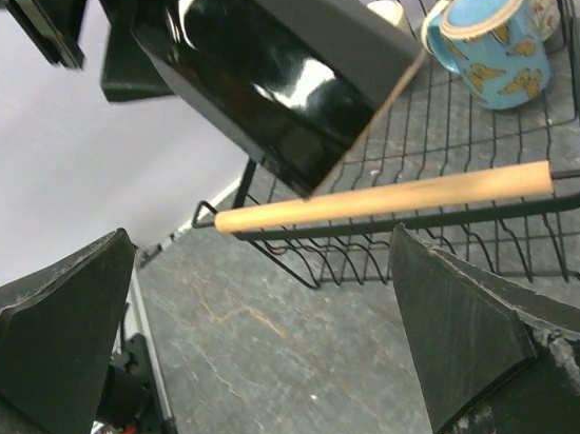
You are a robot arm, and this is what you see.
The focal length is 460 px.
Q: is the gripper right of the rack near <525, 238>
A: No.
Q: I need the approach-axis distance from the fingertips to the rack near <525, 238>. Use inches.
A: 5.8
